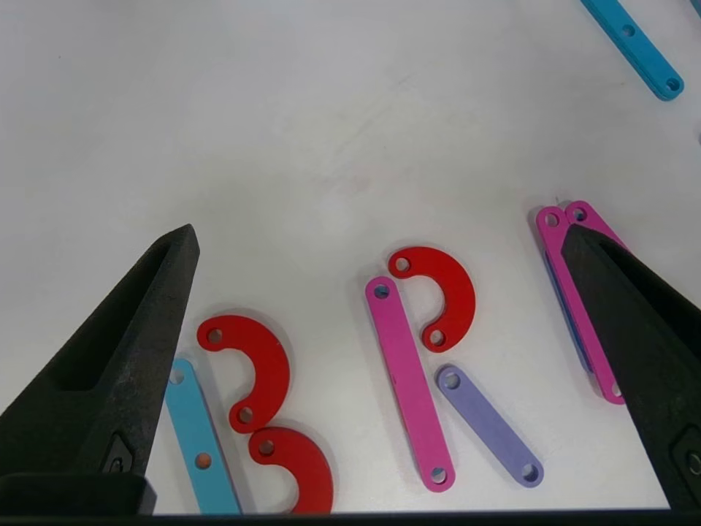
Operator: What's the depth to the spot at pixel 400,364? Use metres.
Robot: 0.284 metres.
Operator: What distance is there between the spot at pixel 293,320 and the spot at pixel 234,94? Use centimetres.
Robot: 16.0 centimetres.
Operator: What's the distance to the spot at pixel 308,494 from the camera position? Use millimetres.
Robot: 271 millimetres.
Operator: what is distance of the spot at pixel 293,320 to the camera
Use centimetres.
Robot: 29.5 centimetres.
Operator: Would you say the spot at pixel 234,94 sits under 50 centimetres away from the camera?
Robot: Yes.
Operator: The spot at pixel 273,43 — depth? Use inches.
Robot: 13.0 inches.
